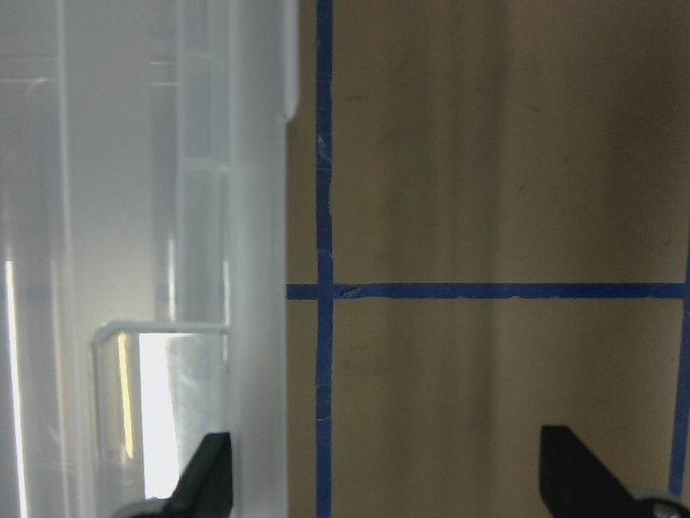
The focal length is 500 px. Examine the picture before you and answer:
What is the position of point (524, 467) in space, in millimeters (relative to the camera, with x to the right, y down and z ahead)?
(119, 140, 335)

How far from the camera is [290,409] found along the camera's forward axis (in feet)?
1.079

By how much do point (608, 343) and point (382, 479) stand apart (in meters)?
0.174

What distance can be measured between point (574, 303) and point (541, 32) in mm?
170

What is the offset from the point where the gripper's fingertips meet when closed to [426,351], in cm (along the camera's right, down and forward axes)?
(4.0, 0.2, 16.6)

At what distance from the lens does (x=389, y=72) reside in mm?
307

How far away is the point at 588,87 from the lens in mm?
309

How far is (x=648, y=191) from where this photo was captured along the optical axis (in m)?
0.316

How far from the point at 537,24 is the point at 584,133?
0.238ft

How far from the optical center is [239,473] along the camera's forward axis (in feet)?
0.656

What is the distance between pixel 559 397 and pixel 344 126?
22.4 cm

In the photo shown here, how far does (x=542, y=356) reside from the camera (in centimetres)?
32.7

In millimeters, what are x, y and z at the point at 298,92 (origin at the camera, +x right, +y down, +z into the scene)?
(-30, -102, 307)

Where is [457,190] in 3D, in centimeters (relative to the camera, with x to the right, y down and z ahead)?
(6.9, -4.3, 31.5)

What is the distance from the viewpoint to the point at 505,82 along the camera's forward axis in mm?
308

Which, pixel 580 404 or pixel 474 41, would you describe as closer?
pixel 474 41

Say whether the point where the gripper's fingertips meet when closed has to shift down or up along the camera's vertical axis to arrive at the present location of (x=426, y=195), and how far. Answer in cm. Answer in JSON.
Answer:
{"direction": "up", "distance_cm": 9.7}

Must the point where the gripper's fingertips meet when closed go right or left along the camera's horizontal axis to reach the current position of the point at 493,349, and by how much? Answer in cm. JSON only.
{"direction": "right", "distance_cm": 8.3}

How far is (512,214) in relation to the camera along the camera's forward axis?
1.040 feet

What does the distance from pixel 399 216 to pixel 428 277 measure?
0.143 feet

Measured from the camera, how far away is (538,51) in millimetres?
306

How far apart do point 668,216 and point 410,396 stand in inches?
7.94

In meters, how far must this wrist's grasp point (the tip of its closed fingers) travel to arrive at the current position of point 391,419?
0.177

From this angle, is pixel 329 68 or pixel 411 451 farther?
pixel 411 451
